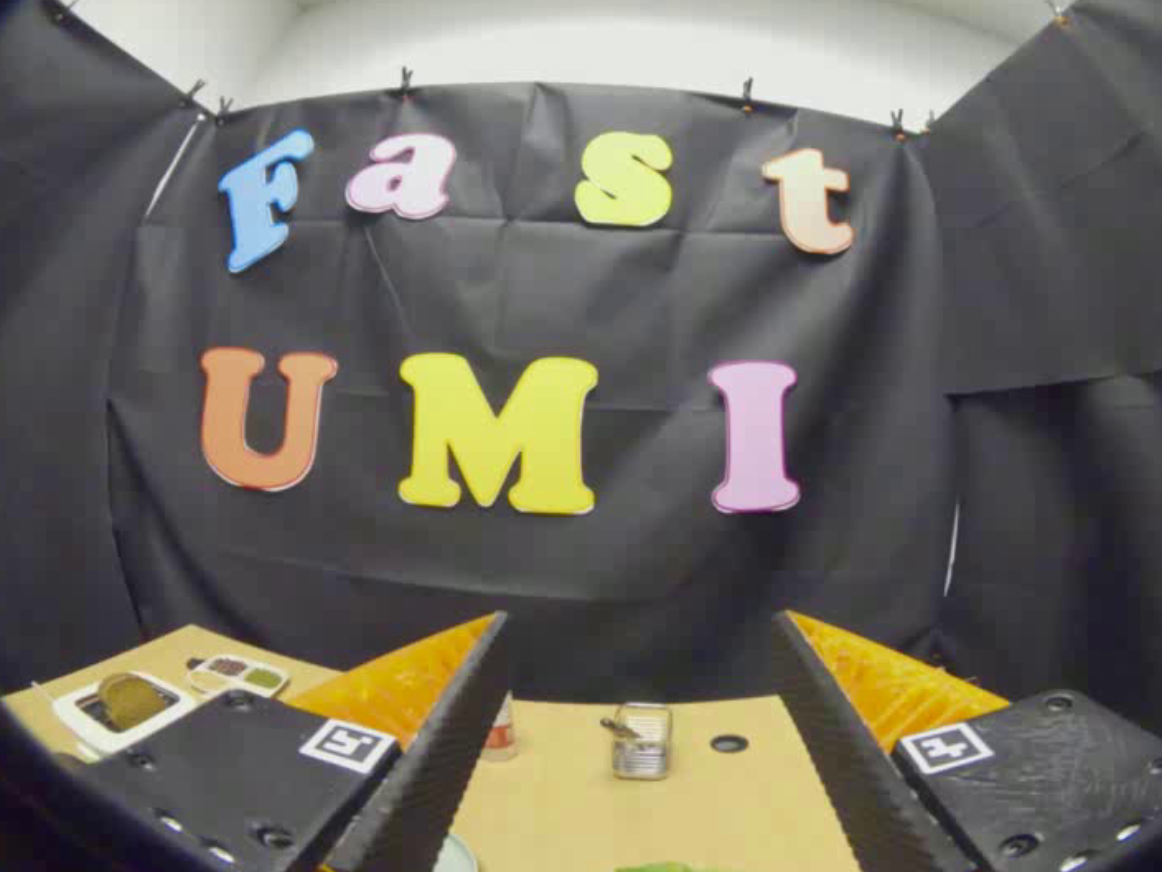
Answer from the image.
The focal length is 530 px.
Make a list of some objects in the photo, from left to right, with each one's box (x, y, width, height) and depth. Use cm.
orange letter: [201, 348, 137, 145]; 83.0 cm
blue letter: [218, 129, 97, 145]; 88.4 cm
pink letter: [346, 134, 111, 85]; 95.0 cm
yellow letter: [399, 353, 198, 161]; 94.1 cm
yellow letter: [575, 132, 97, 95]; 101.4 cm
pink letter: [709, 361, 90, 153]; 95.9 cm
orange letter: [761, 148, 93, 108]; 104.6 cm

